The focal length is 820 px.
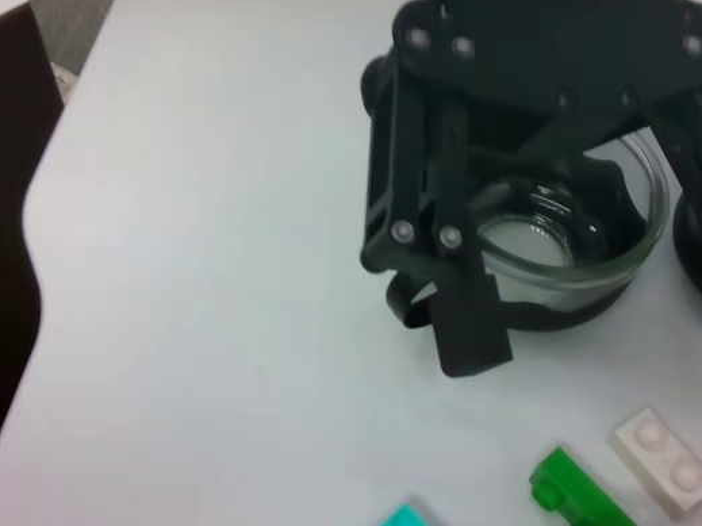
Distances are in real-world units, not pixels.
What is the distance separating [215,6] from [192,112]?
0.064 m

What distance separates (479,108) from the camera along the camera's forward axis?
17.8 centimetres

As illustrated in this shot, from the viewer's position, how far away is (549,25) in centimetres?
17.7

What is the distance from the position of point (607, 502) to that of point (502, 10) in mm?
147

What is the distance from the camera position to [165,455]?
0.838ft

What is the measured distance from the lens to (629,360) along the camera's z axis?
0.280m

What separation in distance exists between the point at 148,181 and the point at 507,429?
0.531ft

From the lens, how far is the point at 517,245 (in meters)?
0.304

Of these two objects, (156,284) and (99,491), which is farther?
(156,284)

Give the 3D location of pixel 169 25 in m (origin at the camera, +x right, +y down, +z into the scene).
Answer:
(-0.078, -0.103, 0.363)

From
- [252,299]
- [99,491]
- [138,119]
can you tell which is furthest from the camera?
[138,119]

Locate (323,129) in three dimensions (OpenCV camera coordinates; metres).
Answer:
(-0.011, -0.054, 0.334)

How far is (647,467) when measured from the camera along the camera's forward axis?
0.252 meters

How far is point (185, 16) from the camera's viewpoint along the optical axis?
366 mm

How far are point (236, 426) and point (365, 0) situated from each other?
21.2 cm

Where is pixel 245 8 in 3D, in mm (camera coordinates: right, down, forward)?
(-47, -113, 371)

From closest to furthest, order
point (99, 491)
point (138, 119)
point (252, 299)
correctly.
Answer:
point (99, 491) → point (252, 299) → point (138, 119)

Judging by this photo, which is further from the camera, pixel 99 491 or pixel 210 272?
pixel 210 272

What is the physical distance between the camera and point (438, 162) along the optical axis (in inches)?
6.91

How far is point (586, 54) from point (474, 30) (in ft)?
0.083

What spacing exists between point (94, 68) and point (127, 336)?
12.9 cm

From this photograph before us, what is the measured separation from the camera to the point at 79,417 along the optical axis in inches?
10.28
